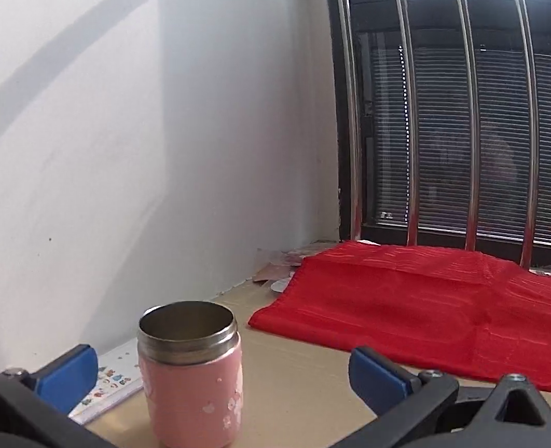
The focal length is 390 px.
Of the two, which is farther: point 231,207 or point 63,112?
point 231,207

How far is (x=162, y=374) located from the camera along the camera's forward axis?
25.5 cm

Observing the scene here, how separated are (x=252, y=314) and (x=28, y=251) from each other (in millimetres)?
309

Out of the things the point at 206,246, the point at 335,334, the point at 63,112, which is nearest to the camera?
the point at 63,112

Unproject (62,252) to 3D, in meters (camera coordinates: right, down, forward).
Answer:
(-0.232, 0.028, 0.376)

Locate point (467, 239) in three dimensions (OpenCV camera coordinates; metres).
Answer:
(0.400, 0.023, 0.734)

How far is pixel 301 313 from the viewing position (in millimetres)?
537

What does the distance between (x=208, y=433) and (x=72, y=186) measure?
29.5cm

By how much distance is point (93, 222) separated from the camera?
41.5 cm

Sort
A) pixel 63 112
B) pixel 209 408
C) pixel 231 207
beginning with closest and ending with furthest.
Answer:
pixel 209 408, pixel 63 112, pixel 231 207

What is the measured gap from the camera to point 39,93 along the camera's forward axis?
334mm

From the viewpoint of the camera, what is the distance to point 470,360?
0.394 metres

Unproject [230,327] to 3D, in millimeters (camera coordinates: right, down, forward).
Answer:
(-32, 75, 270)

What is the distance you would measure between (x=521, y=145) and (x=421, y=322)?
1.523ft

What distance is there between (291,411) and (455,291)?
32.3 centimetres

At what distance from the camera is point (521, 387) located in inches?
2.91

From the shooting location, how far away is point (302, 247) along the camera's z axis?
0.894 m

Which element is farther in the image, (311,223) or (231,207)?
(311,223)

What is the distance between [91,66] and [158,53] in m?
0.116

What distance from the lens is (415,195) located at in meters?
0.770

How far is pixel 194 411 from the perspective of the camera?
10.22 inches

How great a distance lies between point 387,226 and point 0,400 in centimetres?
87.6

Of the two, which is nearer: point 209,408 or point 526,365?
point 209,408
